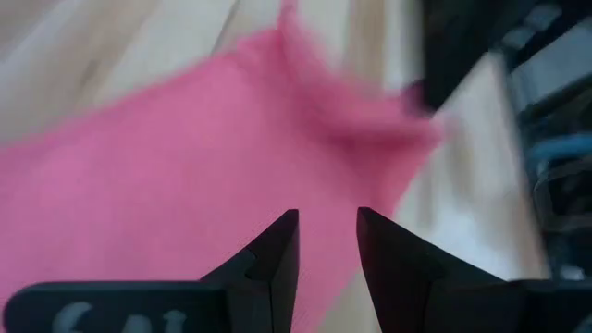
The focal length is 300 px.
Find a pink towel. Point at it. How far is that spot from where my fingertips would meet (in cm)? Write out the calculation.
Where the fingertips would meet: pixel (326, 222), depth ≈ 11.0 cm
Pink towel: pixel (142, 191), depth ≈ 14.9 cm
Forward = object depth - fingertip depth = 14.9 - 11.0 = 3.9 cm
Right of the fingertips ≈ -8.8 cm
Down from the fingertips ≈ -0.8 cm
Total distance = sqrt(forward^2 + right^2 + down^2) = sqrt(3.9^2 + (-8.8)^2 + (-0.8)^2) = 9.7 cm
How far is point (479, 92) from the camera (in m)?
0.297
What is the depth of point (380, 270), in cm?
8.2
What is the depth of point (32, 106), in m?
0.148
